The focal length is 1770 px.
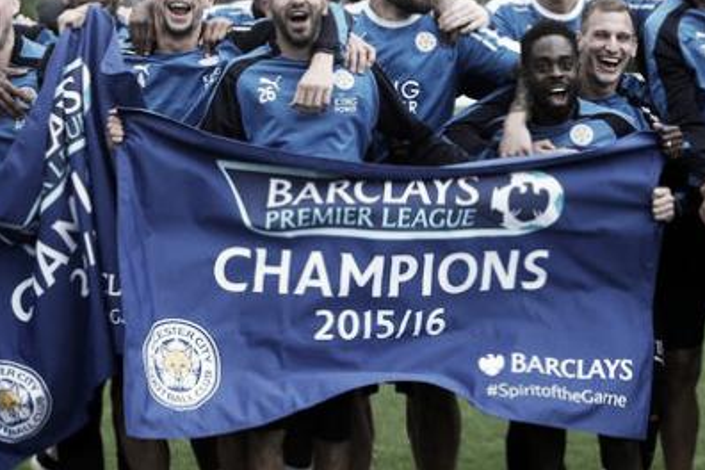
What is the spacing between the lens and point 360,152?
22.9 ft

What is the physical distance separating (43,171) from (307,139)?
1.06 meters

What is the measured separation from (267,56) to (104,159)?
768 mm

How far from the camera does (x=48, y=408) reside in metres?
6.99

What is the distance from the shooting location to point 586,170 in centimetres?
689

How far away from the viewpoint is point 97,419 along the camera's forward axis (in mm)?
7168

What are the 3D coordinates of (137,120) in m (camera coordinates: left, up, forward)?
(0.84, 0.45, 6.89)

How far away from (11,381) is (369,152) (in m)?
1.70

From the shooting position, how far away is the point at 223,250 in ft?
22.5

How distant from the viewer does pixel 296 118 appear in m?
6.89

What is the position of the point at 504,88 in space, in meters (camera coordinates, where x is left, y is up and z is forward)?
(-0.63, 0.61, 7.38)

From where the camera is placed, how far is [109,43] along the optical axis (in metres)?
7.05

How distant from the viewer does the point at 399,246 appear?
6877 millimetres

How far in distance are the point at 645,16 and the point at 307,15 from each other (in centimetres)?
166

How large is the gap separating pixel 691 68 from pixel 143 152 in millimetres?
2311

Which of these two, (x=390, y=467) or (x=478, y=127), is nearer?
(x=478, y=127)

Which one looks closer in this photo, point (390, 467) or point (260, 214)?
point (260, 214)

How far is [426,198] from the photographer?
22.5 ft

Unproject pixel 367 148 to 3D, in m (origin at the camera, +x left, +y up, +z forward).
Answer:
(-0.06, 0.35, 7.09)

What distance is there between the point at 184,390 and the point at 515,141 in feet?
5.30
